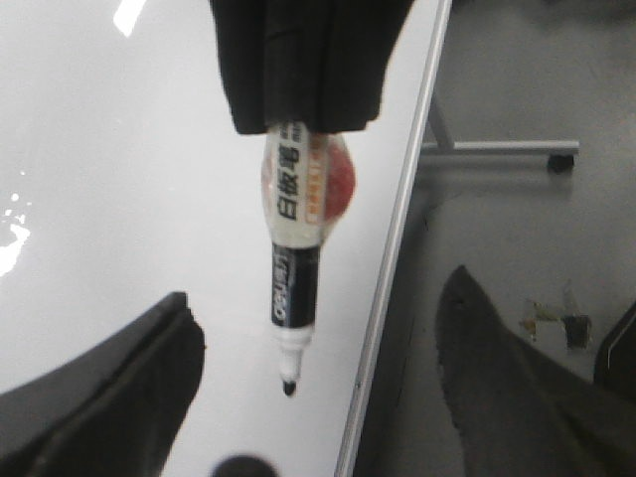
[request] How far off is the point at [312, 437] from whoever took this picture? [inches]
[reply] 16.7 in
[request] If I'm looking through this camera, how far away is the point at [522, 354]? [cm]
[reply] 8.5 cm
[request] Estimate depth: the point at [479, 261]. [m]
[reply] 1.176 m
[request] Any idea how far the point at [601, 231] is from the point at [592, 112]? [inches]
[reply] 12.5 in
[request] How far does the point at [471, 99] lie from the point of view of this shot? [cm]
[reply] 137.7 cm
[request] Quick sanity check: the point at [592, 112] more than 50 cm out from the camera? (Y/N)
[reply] Y
